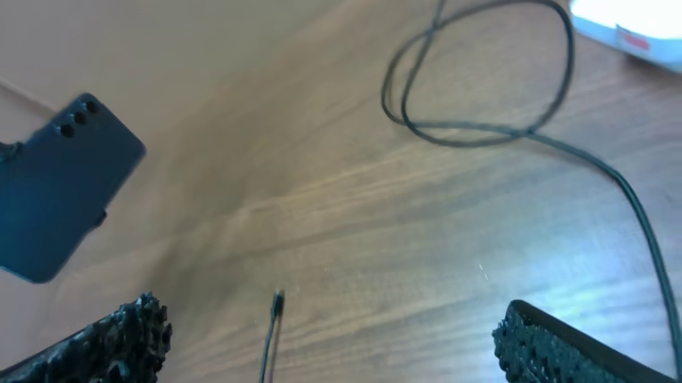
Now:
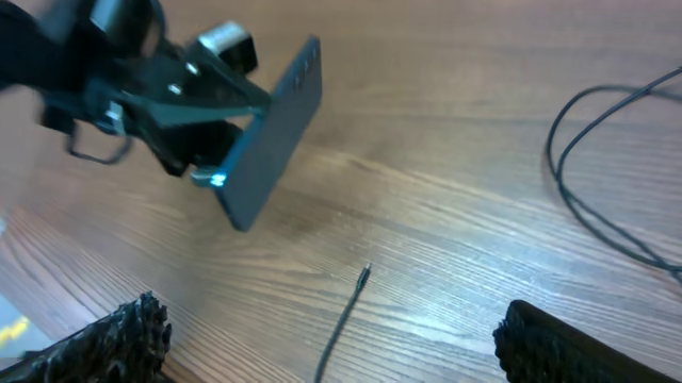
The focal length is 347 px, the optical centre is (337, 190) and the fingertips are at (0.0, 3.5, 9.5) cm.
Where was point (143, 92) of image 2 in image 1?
out of view
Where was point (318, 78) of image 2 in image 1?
[112, 124]
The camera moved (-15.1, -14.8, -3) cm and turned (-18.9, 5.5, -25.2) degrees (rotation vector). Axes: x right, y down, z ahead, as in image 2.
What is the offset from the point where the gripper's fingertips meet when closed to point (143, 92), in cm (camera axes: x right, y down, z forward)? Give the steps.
In image 1: out of view, so can't triangulate
Depth by eye ≈ 22.1 cm
Right of the camera ≈ -12.5 cm
Down from the camera ≈ -6.3 cm
Offset = (right, down, depth) − fingertips = (-12.5, -6.3, 22.1) − (0.0, 3.5, 9.5) = (-12.5, -9.8, 12.6) cm
Between the fingers? no
